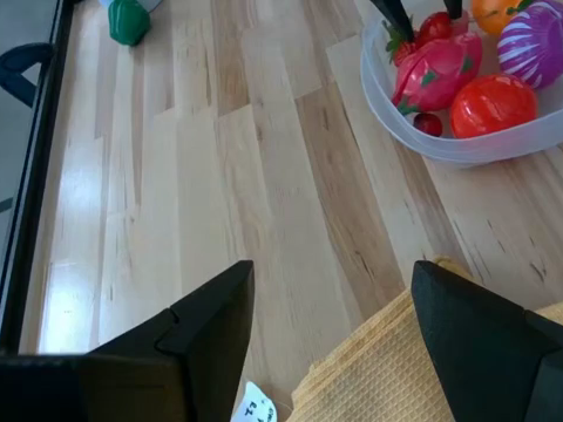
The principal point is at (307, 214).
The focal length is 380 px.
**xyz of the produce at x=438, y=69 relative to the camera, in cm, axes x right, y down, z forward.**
(9.6, -10.6, 27.6)

